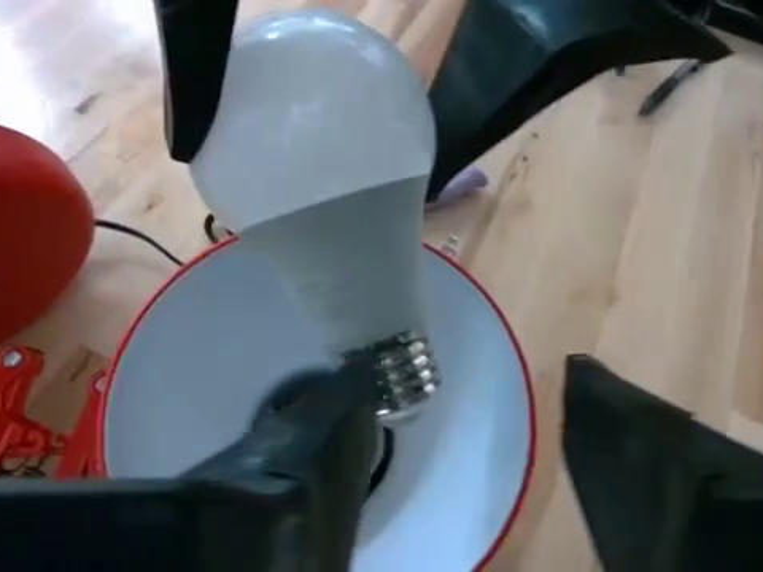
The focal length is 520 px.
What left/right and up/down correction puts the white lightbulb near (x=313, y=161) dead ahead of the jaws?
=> The end effector points straight at the white lightbulb after shifting 0.03 m left and 0.04 m up.
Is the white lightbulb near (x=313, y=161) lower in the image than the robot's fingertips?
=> No.
